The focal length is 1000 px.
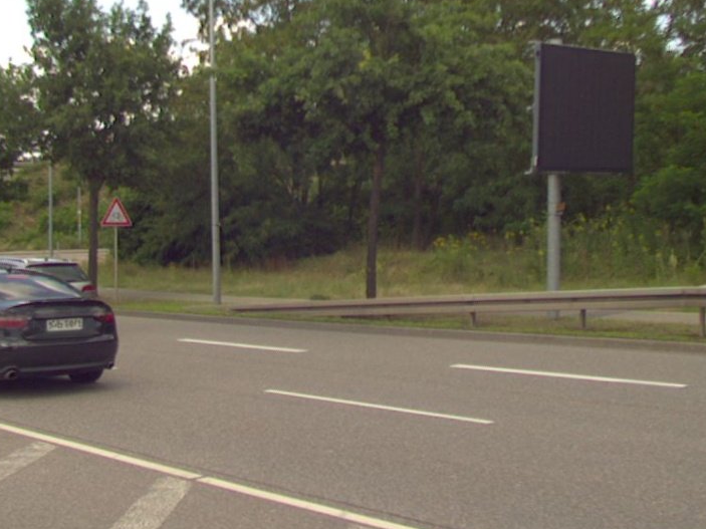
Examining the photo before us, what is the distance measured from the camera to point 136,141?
86.4ft

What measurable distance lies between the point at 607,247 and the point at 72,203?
57332 millimetres

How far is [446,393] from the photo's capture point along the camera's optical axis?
10850 mm

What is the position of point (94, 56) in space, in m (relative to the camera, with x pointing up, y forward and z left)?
(5.40, 26.18, 6.92)

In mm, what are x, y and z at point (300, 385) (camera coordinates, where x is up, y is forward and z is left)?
(-1330, 11354, 609)

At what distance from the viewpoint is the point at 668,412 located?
9.56 m

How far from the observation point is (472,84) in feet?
61.5

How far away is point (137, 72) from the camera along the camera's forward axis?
86.7ft

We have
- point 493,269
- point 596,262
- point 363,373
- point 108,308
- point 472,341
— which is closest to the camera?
point 108,308

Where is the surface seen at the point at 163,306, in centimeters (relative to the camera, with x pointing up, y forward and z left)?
(-39, 952, 183)

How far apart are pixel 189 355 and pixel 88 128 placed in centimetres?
1804

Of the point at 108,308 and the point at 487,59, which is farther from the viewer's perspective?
the point at 487,59

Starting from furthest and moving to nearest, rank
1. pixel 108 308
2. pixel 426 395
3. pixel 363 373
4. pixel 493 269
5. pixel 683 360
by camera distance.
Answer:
pixel 493 269 > pixel 683 360 > pixel 363 373 > pixel 426 395 > pixel 108 308

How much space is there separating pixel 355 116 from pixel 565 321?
18.2 ft

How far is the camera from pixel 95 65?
26934 millimetres

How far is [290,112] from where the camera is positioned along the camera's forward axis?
21551 mm

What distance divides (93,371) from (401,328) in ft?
32.1

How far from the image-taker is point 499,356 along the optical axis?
1424 cm

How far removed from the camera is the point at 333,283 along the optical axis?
99.6 ft

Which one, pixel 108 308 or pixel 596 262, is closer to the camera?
pixel 108 308

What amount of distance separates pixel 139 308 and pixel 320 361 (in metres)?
5.02

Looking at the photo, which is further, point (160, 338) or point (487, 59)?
point (487, 59)

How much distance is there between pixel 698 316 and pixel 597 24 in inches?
516
